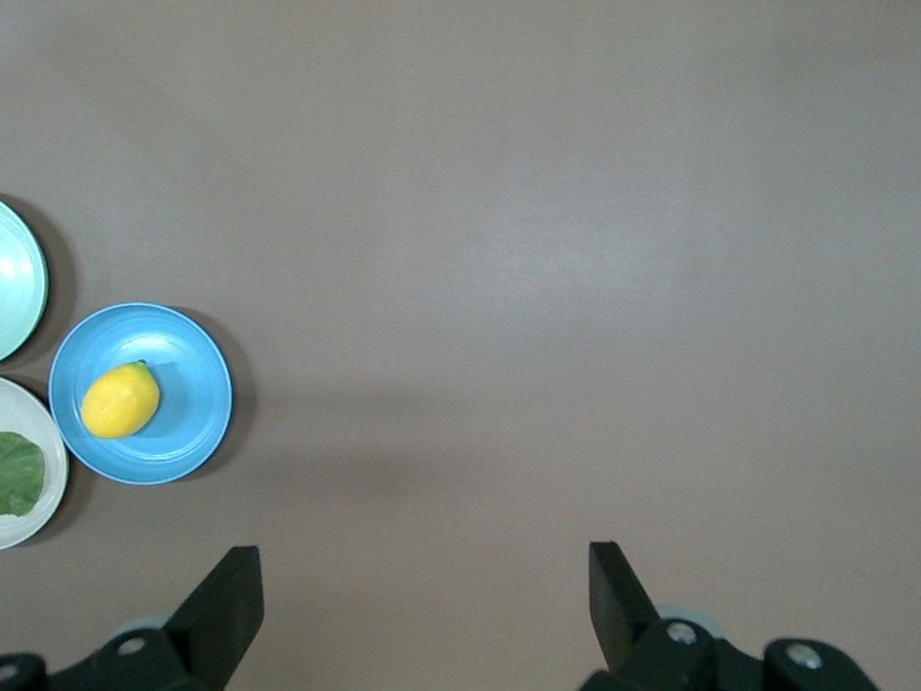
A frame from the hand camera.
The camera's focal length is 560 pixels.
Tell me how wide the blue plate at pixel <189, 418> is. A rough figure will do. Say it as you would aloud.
twenty centimetres
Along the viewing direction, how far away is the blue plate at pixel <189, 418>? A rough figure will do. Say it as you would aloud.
sixty-two centimetres
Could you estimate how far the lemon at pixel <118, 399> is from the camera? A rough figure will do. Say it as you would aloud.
fifty-seven centimetres
